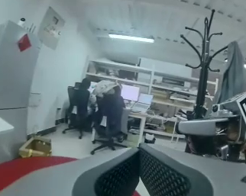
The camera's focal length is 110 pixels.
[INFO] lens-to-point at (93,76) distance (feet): 10.6
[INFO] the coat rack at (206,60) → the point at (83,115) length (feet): 7.0
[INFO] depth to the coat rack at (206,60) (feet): 1.9
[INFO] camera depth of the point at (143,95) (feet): 8.3
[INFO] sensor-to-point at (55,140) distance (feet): 6.2
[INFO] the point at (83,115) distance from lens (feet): 7.2
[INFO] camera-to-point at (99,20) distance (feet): 8.7
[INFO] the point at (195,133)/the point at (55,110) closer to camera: point at (195,133)
